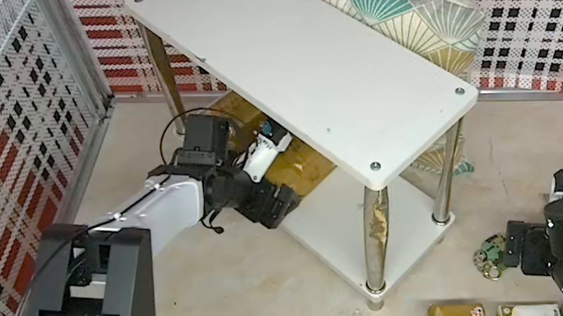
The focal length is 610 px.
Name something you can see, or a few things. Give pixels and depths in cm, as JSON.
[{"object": "fan pattern cushion", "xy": [449, 36], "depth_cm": 81.2}, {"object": "green sloth figure keychain", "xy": [490, 258], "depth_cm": 98.8}]
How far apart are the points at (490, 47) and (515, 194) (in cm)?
32.3
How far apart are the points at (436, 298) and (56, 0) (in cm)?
82.8
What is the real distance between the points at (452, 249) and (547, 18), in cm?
49.1
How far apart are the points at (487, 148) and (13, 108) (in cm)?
82.4
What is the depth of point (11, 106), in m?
0.978
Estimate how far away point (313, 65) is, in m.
0.794
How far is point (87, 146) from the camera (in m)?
1.231
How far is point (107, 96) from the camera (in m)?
1.271
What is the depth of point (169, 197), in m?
0.661
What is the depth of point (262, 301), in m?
0.961
